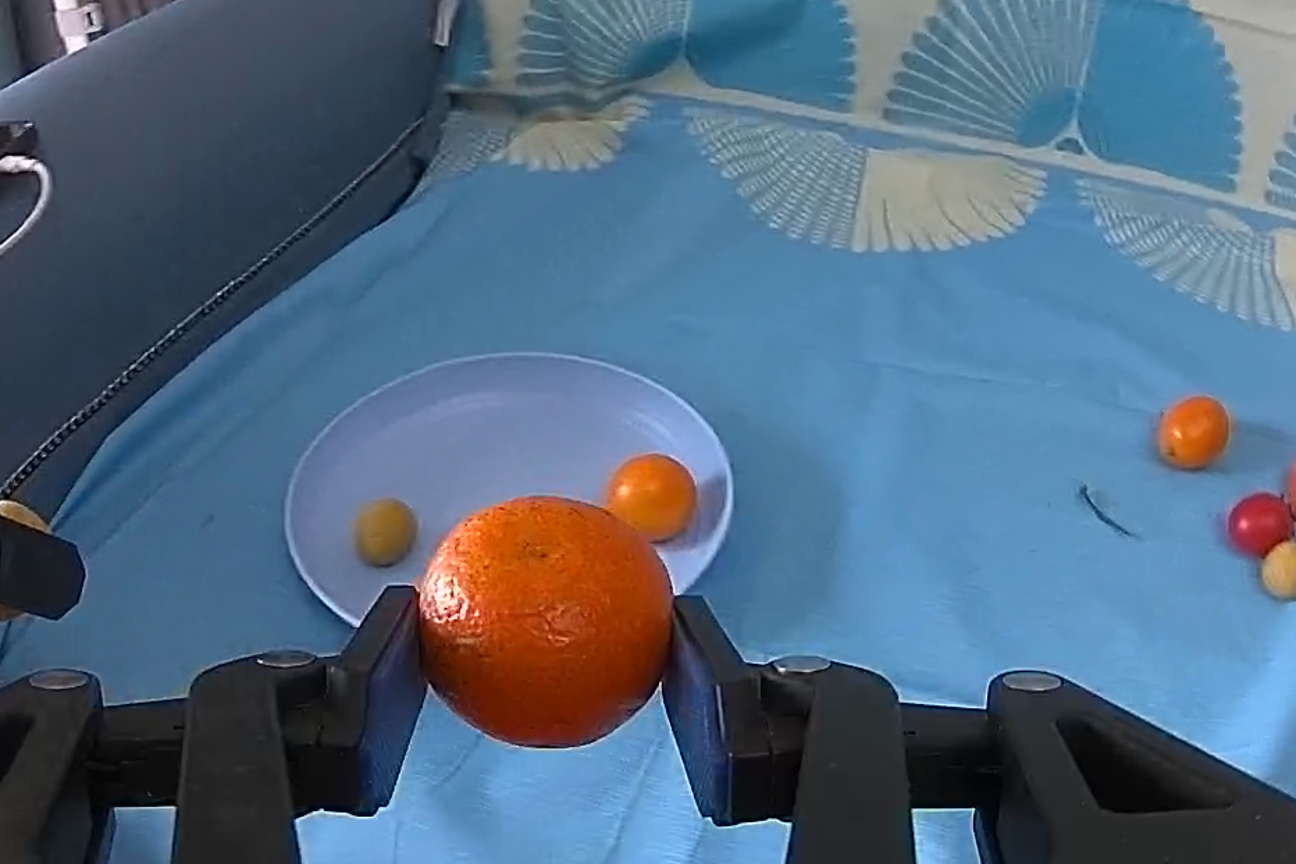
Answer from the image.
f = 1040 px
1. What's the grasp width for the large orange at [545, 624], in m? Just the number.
0.030
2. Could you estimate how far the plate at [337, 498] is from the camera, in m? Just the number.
0.477
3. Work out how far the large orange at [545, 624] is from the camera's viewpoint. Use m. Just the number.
0.119
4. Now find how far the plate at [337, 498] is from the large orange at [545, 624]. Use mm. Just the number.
373
